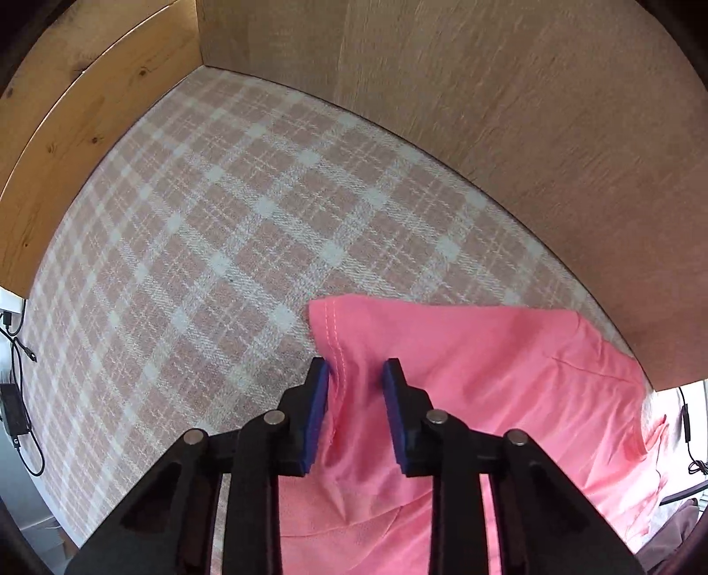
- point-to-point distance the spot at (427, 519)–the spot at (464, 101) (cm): 22.4
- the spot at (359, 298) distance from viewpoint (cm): 13.5
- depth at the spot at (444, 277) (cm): 14.3
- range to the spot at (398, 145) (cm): 15.5
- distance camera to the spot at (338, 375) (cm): 12.6
